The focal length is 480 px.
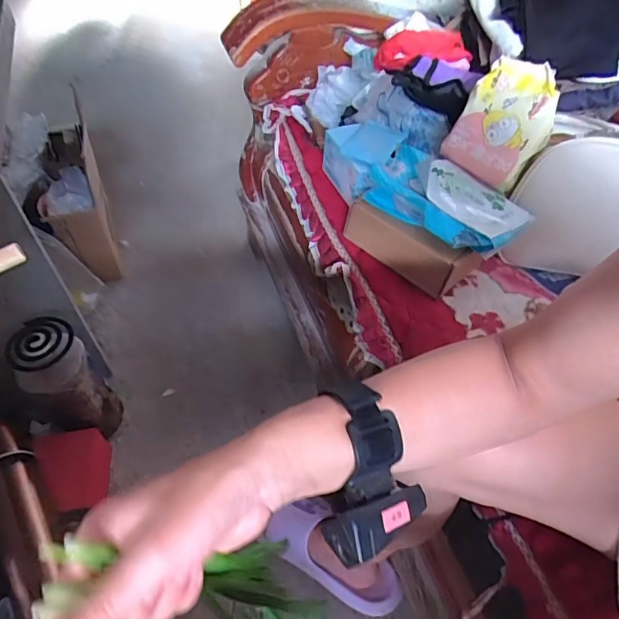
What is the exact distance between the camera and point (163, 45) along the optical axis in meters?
2.052

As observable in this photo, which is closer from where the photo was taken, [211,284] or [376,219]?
[376,219]

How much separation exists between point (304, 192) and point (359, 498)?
0.653 meters

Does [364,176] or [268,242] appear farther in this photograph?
[268,242]

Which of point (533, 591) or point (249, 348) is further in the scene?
point (249, 348)

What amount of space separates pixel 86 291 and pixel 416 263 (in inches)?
30.05

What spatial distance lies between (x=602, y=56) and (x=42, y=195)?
3.675 feet

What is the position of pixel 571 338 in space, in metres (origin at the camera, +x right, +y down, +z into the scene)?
(0.163, 0.018, 0.296)

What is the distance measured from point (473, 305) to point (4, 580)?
753 mm

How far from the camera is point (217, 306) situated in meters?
1.218

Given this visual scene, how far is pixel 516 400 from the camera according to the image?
0.345 m

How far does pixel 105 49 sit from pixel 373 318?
2014mm

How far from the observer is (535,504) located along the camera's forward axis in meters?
0.420

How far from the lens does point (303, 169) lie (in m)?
0.887

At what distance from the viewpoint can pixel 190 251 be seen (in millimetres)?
1278

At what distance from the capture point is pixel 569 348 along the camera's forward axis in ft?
0.978

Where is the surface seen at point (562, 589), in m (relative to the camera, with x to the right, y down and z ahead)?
(0.254, 0.280, 0.473)

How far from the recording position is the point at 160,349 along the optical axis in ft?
3.484

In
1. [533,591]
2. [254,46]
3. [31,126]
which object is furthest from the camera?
[31,126]

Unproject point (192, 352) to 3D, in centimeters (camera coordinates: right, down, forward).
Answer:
(-25.4, 9.4, 104.6)

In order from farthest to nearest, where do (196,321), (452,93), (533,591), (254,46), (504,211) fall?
(196,321) > (254,46) > (452,93) > (504,211) > (533,591)

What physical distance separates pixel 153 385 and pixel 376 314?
21.56 inches

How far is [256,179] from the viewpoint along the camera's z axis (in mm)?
1123
